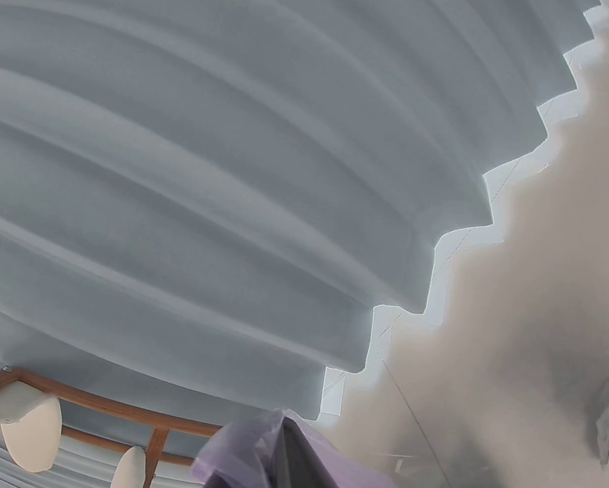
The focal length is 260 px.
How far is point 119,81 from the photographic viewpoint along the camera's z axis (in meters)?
0.267

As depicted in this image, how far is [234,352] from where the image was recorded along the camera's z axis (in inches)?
18.98

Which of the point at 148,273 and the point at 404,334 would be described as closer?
the point at 148,273

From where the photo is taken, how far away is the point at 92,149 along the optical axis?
31.8 cm

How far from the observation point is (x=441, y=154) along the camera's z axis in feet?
1.223

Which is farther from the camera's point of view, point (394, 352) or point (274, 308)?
point (394, 352)

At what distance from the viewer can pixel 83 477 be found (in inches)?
20.51

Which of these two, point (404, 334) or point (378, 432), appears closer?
point (378, 432)

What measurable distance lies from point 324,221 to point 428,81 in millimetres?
307

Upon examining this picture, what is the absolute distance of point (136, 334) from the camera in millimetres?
391

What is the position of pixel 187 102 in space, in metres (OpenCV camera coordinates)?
(-0.149, -0.193, 0.308)

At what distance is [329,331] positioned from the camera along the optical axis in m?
0.480

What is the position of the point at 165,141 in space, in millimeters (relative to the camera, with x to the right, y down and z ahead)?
(-155, -124, 269)

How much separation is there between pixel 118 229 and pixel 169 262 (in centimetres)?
9.4

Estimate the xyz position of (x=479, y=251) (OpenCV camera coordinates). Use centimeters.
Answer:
(34.6, 0.4, 46.9)

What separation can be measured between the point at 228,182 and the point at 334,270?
237mm

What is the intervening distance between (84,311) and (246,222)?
338mm

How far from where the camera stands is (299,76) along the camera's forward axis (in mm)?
337

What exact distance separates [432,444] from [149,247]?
0.565 metres

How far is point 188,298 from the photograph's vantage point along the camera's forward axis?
1.160 ft

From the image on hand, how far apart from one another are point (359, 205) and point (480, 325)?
0.965ft
